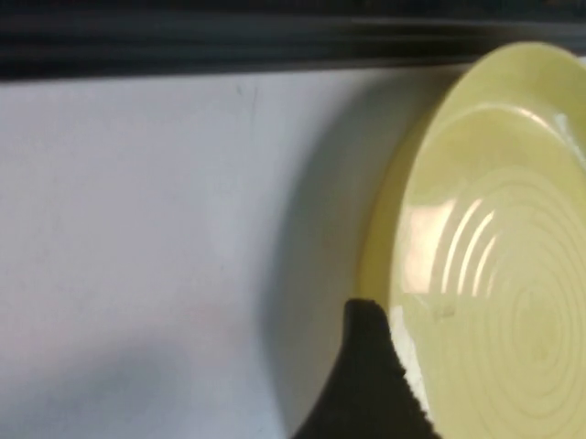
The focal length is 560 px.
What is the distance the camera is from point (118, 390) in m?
0.13

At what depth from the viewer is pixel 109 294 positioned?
131mm

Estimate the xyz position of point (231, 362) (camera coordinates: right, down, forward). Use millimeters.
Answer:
(-17, 36, 147)

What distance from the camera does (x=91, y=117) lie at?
13.6 cm

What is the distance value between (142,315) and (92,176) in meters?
0.04

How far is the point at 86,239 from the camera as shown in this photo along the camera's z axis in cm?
13.0

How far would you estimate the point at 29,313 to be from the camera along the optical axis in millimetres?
120

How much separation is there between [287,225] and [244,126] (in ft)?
0.10

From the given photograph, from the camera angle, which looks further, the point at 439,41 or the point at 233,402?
the point at 439,41

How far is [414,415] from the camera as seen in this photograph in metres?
0.07

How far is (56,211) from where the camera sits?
12.7 centimetres

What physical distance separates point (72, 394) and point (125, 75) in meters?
0.08

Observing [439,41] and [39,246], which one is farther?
[439,41]

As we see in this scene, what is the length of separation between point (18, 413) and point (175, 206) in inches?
2.31

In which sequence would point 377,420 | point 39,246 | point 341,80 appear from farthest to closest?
point 341,80 > point 39,246 > point 377,420

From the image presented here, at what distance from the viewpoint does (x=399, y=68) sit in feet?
0.68

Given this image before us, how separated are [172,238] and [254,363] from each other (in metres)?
0.04

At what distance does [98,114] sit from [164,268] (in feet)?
0.14

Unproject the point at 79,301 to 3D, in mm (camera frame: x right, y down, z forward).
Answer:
(-49, 17, 127)

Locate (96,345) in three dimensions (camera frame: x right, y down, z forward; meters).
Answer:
(-0.045, 0.027, 0.127)

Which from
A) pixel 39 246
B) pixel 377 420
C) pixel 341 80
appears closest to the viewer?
pixel 377 420

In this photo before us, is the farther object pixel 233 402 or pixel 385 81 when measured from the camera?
pixel 385 81

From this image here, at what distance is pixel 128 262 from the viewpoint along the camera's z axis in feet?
0.44
